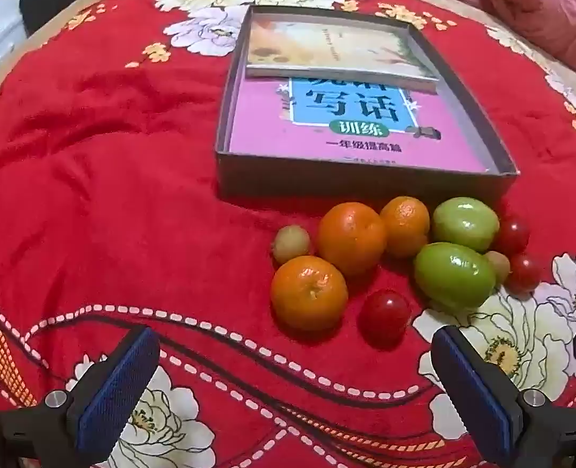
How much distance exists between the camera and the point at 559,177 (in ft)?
0.84

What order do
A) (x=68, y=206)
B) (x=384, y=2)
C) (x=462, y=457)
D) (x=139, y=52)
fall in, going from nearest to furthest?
(x=462, y=457) → (x=68, y=206) → (x=139, y=52) → (x=384, y=2)

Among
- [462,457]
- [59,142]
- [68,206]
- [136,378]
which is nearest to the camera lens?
[136,378]

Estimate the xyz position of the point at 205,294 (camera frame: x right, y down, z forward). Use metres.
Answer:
(-0.047, 0.034, 0.181)

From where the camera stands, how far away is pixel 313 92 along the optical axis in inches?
11.27

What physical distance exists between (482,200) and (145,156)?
267 mm

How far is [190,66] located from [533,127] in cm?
39.4

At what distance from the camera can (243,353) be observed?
16.7cm

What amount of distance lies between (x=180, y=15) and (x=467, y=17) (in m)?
0.53

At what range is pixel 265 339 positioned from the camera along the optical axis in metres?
0.17

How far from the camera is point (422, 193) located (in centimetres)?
21.9

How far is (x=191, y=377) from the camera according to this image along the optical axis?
0.523ft

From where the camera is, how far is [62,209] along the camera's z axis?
0.668 ft

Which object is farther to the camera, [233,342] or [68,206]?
[68,206]

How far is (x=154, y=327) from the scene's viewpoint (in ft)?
0.55

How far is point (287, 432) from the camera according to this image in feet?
0.50

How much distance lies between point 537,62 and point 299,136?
0.51m

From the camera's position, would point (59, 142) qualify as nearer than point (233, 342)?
No

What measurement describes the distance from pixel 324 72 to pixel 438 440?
320 mm

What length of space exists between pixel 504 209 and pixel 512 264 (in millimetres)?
59

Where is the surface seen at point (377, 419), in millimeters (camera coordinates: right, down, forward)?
(49, 103, 156)

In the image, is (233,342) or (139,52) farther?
(139,52)

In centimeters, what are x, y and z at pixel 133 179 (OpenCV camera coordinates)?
(-11.2, -4.0, 21.8)
